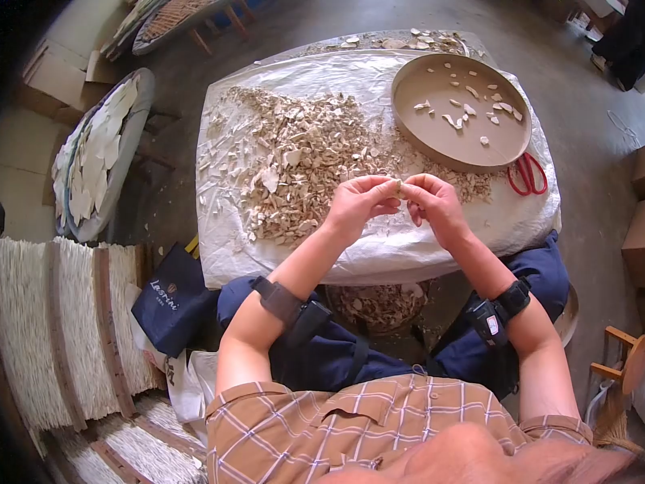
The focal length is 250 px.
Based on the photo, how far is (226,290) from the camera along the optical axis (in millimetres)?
369

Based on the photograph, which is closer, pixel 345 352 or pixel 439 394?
pixel 439 394

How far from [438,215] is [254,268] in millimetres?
369

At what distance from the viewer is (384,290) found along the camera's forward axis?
0.663 metres

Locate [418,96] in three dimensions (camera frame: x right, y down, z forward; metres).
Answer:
(0.193, -0.315, 0.434)

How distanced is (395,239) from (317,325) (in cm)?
21.9

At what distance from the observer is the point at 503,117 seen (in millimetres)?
379

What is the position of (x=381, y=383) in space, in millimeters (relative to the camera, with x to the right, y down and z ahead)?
(71, 178, 270)

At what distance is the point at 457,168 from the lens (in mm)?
411

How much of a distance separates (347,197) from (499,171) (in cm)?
33.2

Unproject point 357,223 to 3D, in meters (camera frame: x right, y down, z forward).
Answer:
(0.046, -0.024, 0.322)

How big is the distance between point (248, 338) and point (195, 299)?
23.62 inches

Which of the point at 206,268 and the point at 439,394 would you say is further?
the point at 206,268

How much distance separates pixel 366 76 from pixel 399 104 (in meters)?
0.111

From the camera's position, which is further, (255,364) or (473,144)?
(473,144)

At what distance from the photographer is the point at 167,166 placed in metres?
1.027

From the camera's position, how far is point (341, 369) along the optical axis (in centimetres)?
39.3

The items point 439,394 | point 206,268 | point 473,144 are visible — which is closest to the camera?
point 439,394

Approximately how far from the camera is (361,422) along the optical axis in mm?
202

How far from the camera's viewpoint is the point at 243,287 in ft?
1.179

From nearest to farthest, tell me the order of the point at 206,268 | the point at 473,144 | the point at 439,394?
the point at 439,394 < the point at 473,144 < the point at 206,268

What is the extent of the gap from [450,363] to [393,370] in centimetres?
11.4

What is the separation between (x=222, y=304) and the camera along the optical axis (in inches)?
14.22
